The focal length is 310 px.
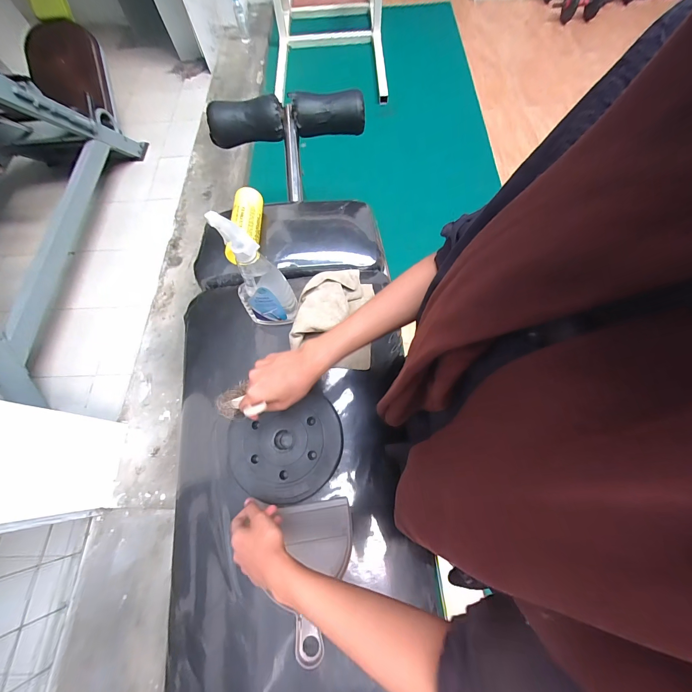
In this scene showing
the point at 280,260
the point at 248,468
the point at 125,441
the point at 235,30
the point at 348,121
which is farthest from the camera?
the point at 235,30

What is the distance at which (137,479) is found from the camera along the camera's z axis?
1088 millimetres

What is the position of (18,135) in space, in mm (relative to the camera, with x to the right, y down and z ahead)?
(-1720, -1104, 1642)

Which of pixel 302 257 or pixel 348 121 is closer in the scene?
pixel 302 257

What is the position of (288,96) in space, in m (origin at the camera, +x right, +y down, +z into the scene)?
(-0.175, -0.765, 0.960)

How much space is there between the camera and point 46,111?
54.07 inches

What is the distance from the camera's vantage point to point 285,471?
1.647 feet

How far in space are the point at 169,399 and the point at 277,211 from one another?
2.760 feet

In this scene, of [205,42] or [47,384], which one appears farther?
[205,42]

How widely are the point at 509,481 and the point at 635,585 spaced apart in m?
0.05

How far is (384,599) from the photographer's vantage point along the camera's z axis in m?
0.28

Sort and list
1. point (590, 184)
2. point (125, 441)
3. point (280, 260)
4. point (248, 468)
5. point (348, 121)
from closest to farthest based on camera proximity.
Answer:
point (590, 184) < point (248, 468) < point (280, 260) < point (348, 121) < point (125, 441)

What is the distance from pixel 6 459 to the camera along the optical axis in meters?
0.97

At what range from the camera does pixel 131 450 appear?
1.13 m

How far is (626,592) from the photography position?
11.5cm

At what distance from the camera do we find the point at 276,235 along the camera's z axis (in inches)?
30.03

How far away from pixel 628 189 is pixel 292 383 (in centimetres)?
32.7

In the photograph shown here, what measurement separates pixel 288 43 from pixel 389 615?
2.58m

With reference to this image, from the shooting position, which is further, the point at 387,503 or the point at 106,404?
the point at 106,404

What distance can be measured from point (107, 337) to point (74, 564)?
1.04 meters

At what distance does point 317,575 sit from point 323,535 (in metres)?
0.20

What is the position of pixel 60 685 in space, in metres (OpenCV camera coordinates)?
(-0.842, 1.001, 0.923)

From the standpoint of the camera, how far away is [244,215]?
674mm
